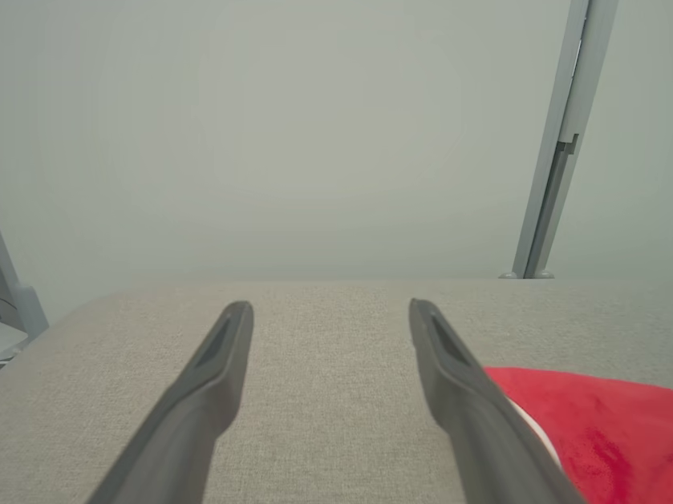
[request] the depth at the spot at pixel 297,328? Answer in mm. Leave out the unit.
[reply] 377
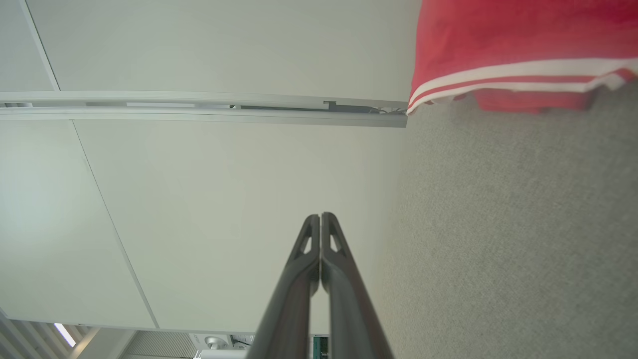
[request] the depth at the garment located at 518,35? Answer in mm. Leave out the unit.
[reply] 128
